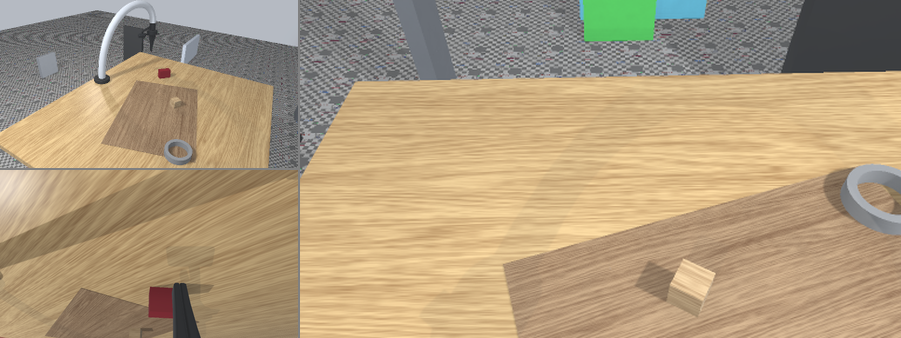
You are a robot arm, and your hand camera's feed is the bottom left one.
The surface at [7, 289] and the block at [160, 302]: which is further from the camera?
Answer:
The surface at [7, 289]
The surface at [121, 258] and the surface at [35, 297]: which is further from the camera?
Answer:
The surface at [35, 297]
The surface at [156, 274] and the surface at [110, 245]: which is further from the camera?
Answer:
The surface at [156, 274]
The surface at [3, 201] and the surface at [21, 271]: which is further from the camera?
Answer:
The surface at [21, 271]
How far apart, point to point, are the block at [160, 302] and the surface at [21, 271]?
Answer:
26.4 centimeters
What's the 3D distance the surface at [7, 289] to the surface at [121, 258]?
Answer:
29.5 centimeters
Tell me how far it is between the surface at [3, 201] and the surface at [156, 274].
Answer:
23.2 centimeters
